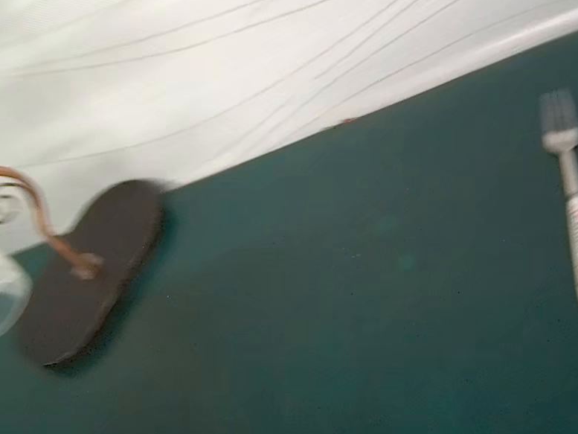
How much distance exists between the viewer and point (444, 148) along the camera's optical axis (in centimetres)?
48.6

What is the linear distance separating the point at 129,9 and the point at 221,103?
0.129m

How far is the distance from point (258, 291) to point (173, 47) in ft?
0.784

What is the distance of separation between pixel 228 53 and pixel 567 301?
1.164 feet

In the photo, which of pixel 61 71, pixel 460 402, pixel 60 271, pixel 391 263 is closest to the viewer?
pixel 460 402

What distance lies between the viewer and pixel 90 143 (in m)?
0.578

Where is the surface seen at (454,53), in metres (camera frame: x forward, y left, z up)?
(0.503, -0.162, 0.151)

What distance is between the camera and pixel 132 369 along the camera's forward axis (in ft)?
1.594

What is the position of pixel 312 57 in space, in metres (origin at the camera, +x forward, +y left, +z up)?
(0.502, -0.022, 0.149)

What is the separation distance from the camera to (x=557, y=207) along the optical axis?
408 mm

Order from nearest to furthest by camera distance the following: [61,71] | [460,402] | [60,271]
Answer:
[460,402], [61,71], [60,271]

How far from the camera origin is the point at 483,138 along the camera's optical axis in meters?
0.474

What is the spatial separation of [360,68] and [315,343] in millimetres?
260

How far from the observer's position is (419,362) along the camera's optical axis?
382 mm

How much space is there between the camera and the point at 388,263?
17.32 inches

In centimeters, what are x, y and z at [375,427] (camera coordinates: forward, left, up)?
(36.9, -6.2, -14.2)

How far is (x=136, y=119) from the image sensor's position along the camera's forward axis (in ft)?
1.812

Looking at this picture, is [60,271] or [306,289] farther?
[60,271]

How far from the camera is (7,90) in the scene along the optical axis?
0.521m

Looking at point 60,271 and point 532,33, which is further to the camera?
point 60,271

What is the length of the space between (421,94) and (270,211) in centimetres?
19.5

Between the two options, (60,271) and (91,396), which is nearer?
(91,396)

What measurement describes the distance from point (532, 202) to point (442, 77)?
165 millimetres
